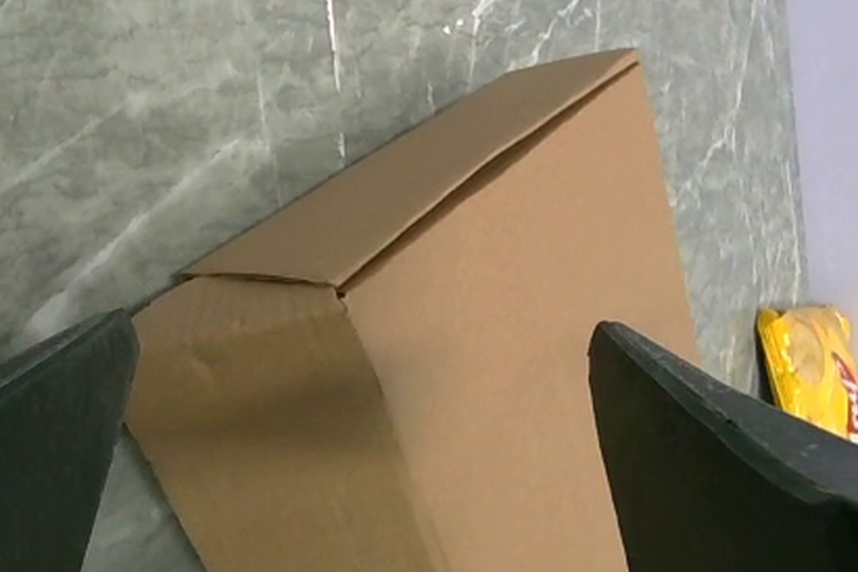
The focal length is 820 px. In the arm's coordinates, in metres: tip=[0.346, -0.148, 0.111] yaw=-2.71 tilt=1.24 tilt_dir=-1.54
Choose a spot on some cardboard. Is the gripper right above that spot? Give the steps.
Cardboard: at (362, 406)
Going straight down, the gripper lands at: (147, 343)
Error right in the picture ≈ 0.031 m
Error up in the picture ≈ -0.013 m
Picture right, in the arm's axes = (cos(yaw), sin(yaw)) = (cos(-2.71), sin(-2.71)) = (-0.908, -0.418)
Picture up, in the arm's axes = (-sin(yaw), cos(yaw)) = (0.418, -0.908)
Move = error right · picture right + error up · picture up = 0.031 · (-0.908, -0.418) + (-0.013) · (0.418, -0.908) = (-0.034, -0.001) m
New position = tip + move = (0.346, -0.148) + (-0.034, -0.001) = (0.312, -0.149) m
Length of the move = √((-0.034)² + (-0.001)²) = 0.034 m
Lined up (within 0.02 m)? 0.034 ≥ 0.02, so no
